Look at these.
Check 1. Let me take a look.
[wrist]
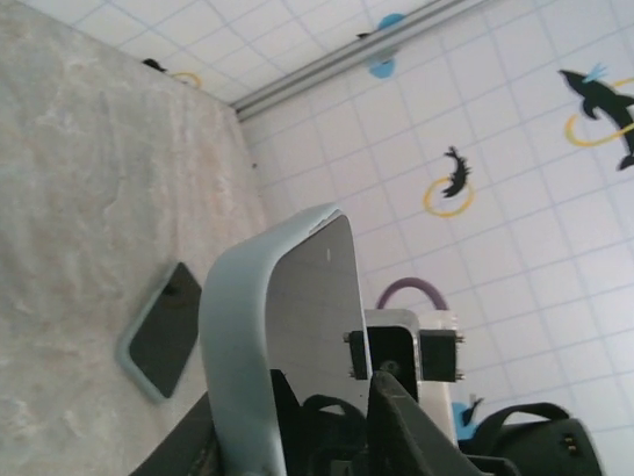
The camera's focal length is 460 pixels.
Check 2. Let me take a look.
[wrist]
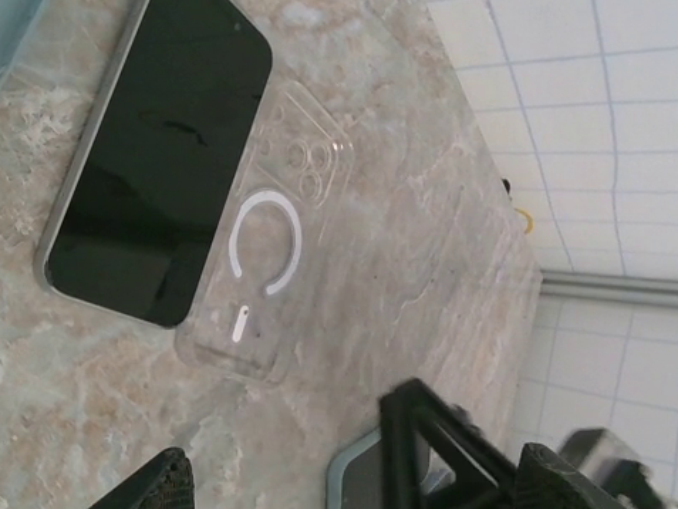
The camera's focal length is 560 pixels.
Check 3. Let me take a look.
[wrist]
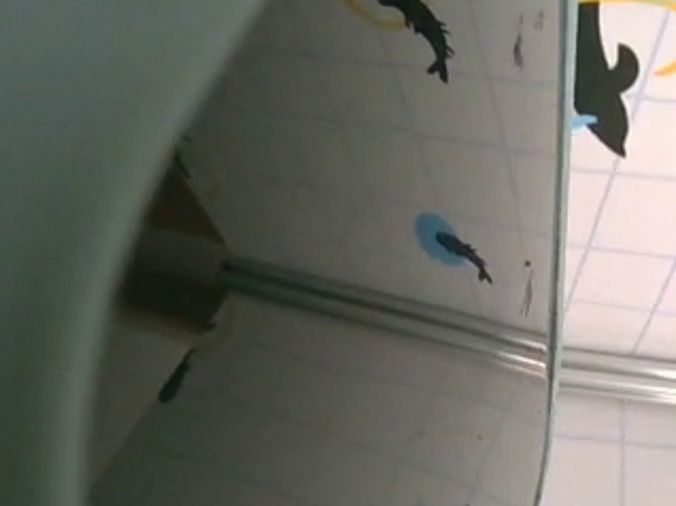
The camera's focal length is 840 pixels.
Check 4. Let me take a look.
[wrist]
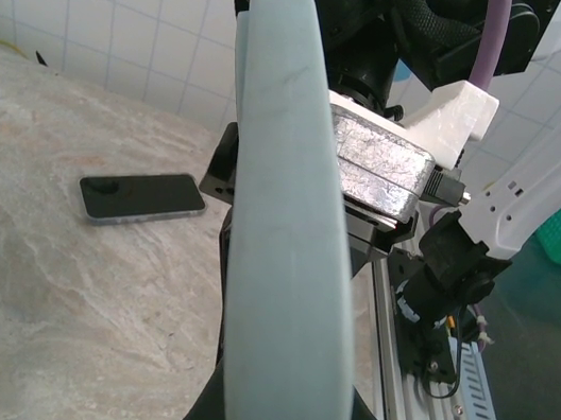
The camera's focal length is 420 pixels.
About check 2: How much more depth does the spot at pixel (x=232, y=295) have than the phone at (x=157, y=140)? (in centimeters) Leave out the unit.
5.3
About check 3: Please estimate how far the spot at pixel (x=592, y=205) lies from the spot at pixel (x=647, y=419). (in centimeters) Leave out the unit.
25.1
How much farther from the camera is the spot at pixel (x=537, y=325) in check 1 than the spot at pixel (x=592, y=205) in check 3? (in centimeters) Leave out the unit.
15.3
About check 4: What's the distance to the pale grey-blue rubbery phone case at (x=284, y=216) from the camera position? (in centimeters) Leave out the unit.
5.4
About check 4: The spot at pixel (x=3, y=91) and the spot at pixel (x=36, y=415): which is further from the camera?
spot at pixel (x=3, y=91)
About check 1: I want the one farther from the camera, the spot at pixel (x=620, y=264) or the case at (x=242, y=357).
spot at pixel (x=620, y=264)
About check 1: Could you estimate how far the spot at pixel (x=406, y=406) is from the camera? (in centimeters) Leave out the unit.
7.6
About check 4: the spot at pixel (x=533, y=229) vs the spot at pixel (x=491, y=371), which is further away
spot at pixel (x=491, y=371)
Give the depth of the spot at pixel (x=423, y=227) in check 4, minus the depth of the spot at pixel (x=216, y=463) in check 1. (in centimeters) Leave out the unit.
64.1
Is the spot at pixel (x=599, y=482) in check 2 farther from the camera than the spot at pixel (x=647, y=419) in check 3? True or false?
false
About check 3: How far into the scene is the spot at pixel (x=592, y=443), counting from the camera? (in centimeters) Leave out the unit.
72.0
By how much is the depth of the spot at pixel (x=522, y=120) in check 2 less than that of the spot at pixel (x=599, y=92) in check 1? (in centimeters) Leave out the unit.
14.8
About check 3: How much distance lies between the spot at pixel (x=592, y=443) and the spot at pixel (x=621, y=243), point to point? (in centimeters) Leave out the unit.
20.4
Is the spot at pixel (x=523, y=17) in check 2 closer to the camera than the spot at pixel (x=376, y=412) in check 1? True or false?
false
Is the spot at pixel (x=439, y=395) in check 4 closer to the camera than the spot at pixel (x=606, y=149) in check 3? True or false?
true
